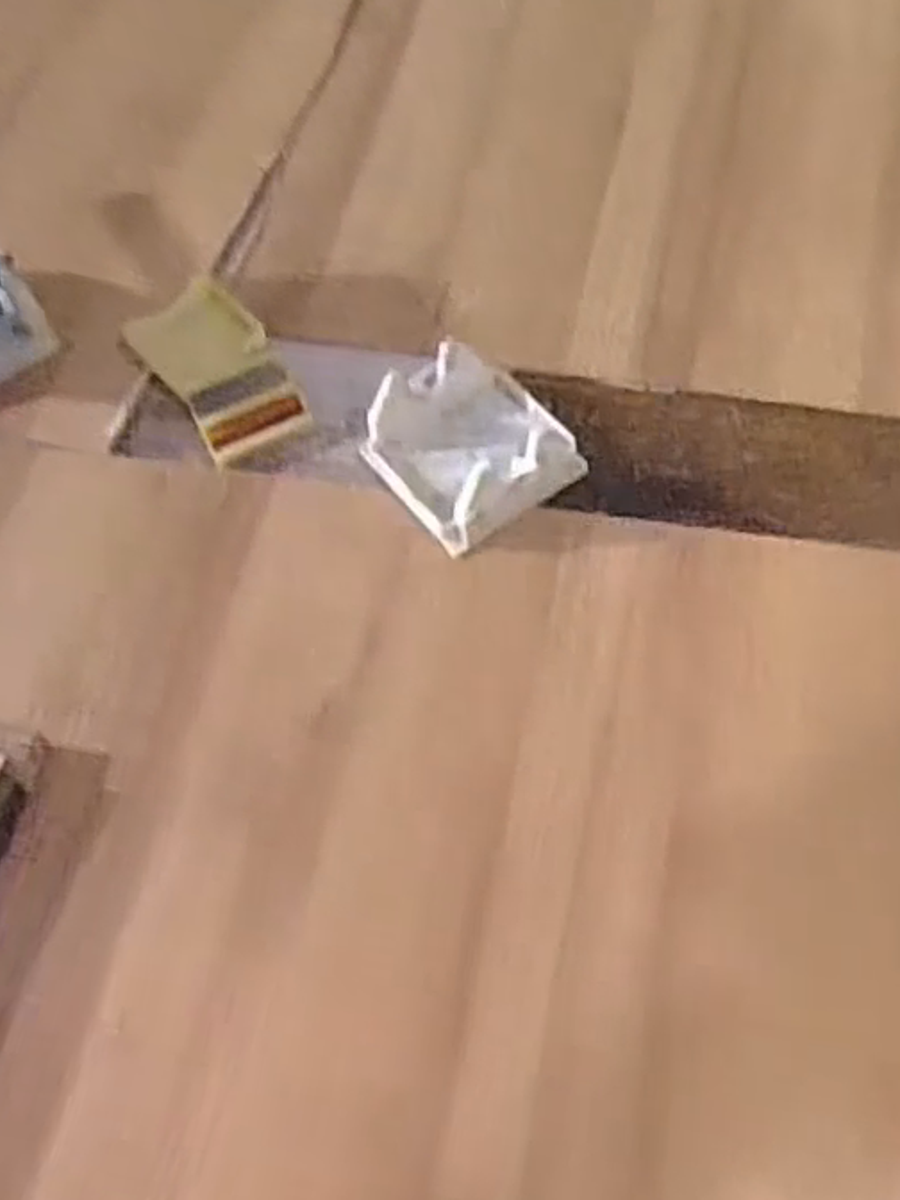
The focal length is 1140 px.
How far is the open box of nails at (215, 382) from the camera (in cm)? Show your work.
Edges: (173, 302), (263, 448)
True size: about 11.5 cm
Size in the image = sqrt((263 - 173)^2 + (448 - 302)^2) = 172 px
Depth = focal length * true size / size in the image = 1140 * 11.5 / 172 = 76.2 cm
